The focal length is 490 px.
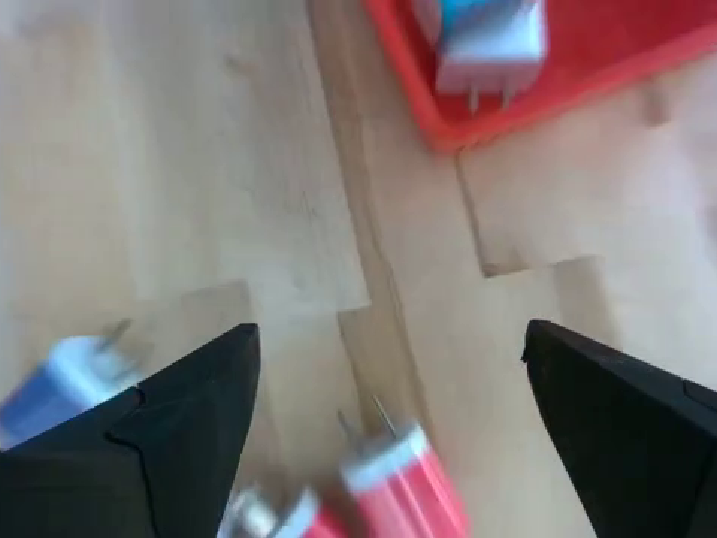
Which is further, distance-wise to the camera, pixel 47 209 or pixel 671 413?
pixel 47 209

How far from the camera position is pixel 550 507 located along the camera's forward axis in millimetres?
176

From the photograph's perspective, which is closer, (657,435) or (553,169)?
(657,435)

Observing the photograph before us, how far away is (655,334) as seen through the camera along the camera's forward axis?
0.593ft

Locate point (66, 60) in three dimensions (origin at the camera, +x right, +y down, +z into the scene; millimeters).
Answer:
(-123, -88, 202)

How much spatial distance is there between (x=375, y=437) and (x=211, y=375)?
116 mm

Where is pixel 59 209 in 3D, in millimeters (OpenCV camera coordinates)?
(-121, -24, 194)

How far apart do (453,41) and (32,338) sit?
0.191 m

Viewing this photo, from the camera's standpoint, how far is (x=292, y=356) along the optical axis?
185 mm

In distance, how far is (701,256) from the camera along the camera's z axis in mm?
184

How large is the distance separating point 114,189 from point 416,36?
5.18 inches

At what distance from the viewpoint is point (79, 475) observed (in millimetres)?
47

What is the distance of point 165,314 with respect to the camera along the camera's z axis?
188mm

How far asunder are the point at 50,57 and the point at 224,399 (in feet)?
0.640

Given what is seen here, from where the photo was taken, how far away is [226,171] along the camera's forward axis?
19.5 cm

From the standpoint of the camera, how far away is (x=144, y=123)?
7.80 inches

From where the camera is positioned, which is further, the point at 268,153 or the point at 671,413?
the point at 268,153

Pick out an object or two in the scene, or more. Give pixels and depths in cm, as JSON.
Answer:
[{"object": "blue plug adapter", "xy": [48, 384], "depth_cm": 15.6}, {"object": "red plug adapter", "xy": [390, 481], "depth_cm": 14.8}]
